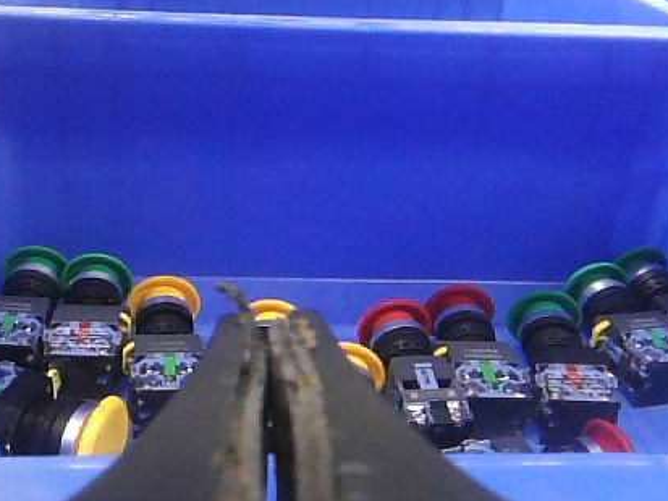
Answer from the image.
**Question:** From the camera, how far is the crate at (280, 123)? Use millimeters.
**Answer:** approx. 428 mm

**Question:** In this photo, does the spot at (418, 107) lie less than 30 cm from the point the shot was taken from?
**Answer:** no

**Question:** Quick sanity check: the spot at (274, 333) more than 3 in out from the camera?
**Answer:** yes

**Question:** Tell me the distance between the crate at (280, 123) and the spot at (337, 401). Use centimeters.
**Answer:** approx. 34.8 cm

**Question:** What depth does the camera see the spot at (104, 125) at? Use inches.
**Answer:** approx. 16.3 in

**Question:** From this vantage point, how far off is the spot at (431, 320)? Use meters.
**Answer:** approx. 0.434 m

